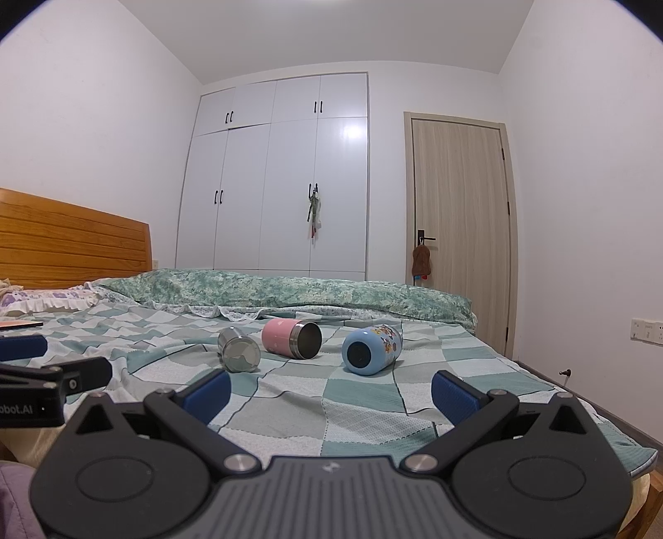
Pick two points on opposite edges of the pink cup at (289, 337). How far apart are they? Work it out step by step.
Physical span ≈ 12.4 cm
Edges: (262, 333), (321, 343)
Span in the image = √((321 - 262)² + (343 - 333)²) = 60 px
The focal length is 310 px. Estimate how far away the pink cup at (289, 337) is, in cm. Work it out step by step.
Distance = focal length × physical span / span in the image = 310 × 12.4 / 60 = 64.1 cm
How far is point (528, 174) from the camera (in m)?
1.838
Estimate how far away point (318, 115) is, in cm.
228.8
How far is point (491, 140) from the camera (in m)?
2.072
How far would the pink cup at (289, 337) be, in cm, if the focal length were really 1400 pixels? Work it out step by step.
Distance = focal length × physical span / span in the image = 1400 × 12.4 / 60 = 289.3 cm
